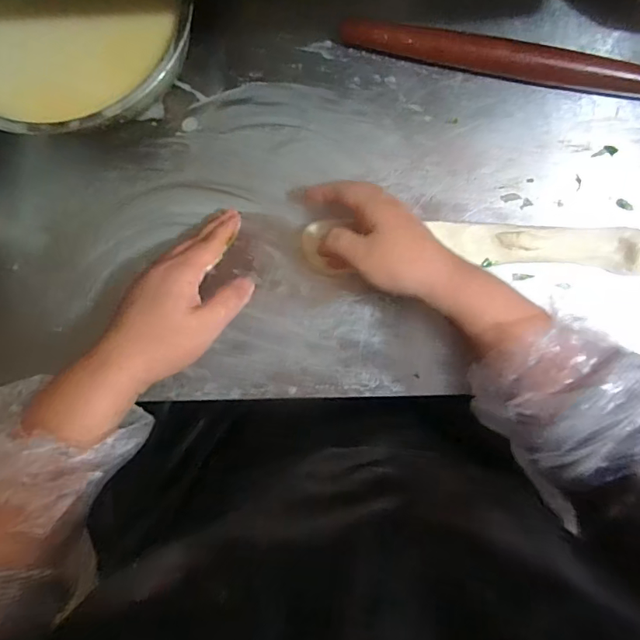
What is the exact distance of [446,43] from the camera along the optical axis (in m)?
0.407

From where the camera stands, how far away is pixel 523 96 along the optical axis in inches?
15.91

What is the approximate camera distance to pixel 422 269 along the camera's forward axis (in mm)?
316

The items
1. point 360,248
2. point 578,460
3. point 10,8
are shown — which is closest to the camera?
point 578,460

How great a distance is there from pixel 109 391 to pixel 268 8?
1.184ft

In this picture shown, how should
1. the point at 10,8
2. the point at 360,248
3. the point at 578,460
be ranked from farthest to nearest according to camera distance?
the point at 10,8, the point at 360,248, the point at 578,460

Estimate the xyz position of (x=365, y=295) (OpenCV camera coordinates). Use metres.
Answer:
(0.042, -0.024, 0.421)

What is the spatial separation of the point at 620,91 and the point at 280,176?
0.334 m

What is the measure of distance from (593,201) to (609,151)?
0.171 feet

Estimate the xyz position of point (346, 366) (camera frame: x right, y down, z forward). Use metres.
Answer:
(0.025, 0.040, 0.424)

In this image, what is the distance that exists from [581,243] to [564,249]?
0.016 meters

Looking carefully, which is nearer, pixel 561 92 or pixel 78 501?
pixel 78 501

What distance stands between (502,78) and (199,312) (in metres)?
0.353

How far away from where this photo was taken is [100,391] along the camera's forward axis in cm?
32.8

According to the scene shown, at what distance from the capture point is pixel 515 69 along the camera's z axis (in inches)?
15.99

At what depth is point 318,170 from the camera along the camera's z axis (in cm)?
42.6

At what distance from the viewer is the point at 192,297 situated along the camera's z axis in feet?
1.129

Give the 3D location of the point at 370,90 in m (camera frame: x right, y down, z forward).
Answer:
(0.049, -0.219, 0.417)

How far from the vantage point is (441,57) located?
410 millimetres

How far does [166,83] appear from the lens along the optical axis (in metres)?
0.430

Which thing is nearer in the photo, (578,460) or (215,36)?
(578,460)

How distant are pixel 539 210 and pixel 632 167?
3.93 inches
